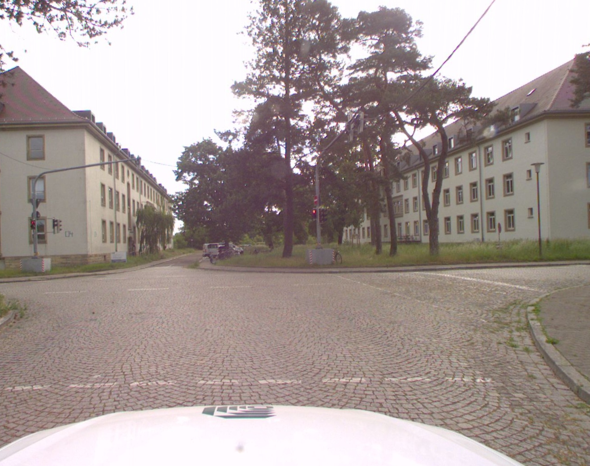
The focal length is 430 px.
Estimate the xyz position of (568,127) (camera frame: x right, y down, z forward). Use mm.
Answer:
(23135, -9045, 41861)

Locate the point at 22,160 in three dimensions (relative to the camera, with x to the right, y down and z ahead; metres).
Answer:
(-22.90, -6.04, 33.47)

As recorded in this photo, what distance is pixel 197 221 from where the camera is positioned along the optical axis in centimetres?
4394

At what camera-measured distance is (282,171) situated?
103 ft

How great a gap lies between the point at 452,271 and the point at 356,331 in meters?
16.0

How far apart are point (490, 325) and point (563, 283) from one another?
8.90 meters

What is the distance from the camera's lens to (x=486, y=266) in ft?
78.4

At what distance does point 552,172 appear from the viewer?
41.6m

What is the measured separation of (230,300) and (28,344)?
5824 mm

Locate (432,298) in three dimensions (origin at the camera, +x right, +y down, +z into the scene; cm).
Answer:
(358, 174, 1235)

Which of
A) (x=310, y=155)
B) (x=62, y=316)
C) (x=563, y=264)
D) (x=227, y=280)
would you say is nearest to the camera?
(x=62, y=316)

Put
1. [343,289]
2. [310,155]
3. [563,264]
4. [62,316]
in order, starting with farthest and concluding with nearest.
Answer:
[310,155], [563,264], [343,289], [62,316]

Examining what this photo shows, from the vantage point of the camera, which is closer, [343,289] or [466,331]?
[466,331]

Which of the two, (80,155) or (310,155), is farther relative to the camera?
(80,155)

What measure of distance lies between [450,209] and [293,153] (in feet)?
106

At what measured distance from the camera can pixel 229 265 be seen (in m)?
29.7

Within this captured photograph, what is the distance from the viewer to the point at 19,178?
110ft

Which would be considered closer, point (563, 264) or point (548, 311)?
point (548, 311)

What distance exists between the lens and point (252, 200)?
29.6 metres

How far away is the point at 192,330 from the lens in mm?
7511

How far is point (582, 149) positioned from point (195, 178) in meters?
36.2

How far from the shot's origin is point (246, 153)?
29664mm

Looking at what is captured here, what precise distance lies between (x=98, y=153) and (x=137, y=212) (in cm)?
1559
